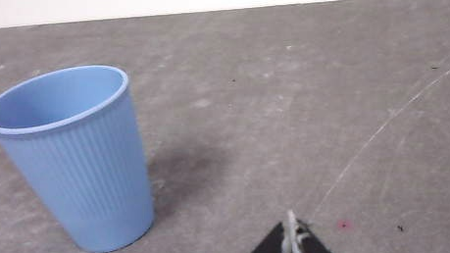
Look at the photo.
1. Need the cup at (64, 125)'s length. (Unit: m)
That's around 0.124 meters.
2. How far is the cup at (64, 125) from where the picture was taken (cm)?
Around 24.4 centimeters.
